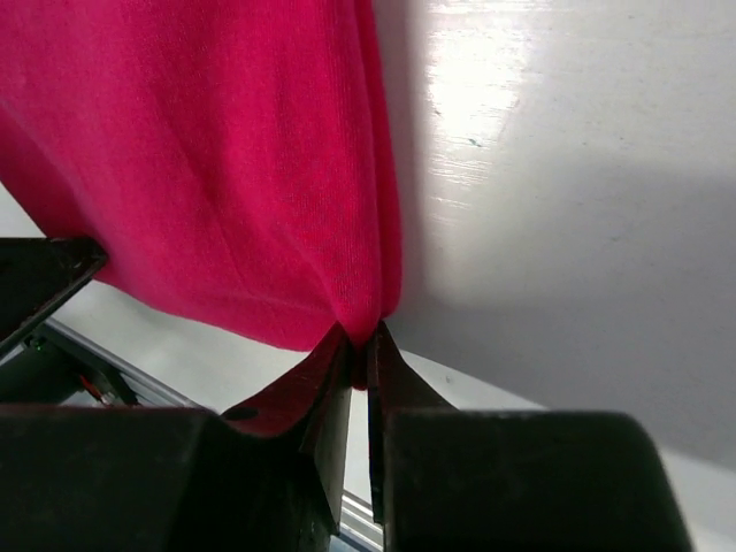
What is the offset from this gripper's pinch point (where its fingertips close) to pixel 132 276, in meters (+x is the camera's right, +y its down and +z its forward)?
(-0.106, -0.017, 0.056)

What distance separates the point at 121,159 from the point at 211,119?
0.171 feet

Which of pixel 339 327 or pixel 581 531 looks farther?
pixel 339 327

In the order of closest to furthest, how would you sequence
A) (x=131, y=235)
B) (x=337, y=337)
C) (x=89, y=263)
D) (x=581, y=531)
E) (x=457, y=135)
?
(x=581, y=531)
(x=457, y=135)
(x=337, y=337)
(x=131, y=235)
(x=89, y=263)

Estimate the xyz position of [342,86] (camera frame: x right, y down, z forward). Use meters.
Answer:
(-0.007, -0.038, 0.092)

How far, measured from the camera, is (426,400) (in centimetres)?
8.2

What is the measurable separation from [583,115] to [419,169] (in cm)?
3.6

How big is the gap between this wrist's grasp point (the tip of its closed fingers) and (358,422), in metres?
0.067

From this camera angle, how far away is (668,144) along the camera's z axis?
7.4 cm

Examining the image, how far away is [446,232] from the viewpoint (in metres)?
0.110

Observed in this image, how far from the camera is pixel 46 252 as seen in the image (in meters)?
0.199

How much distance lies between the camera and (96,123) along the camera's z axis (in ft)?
0.486

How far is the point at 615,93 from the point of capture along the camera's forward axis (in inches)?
2.92

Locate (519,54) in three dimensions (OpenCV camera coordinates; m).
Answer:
(0.025, -0.038, 0.078)

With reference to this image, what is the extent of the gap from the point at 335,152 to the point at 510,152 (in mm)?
38

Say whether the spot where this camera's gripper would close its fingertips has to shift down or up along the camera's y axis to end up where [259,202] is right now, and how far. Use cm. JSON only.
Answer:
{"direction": "up", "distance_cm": 3.8}

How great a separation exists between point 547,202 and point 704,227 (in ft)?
0.089

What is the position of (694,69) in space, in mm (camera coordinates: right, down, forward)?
(48, -31, 67)

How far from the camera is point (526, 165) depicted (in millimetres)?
89

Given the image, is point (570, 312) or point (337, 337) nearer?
point (570, 312)

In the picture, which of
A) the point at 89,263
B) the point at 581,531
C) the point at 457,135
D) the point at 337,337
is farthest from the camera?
the point at 89,263

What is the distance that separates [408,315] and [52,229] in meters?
0.191

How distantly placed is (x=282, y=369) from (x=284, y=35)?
5.87 inches

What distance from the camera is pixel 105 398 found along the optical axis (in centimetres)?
43.4

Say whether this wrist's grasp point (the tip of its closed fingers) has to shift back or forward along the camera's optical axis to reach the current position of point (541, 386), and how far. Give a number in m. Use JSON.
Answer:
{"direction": "back", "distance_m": 0.026}

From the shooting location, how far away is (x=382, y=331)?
0.419 ft
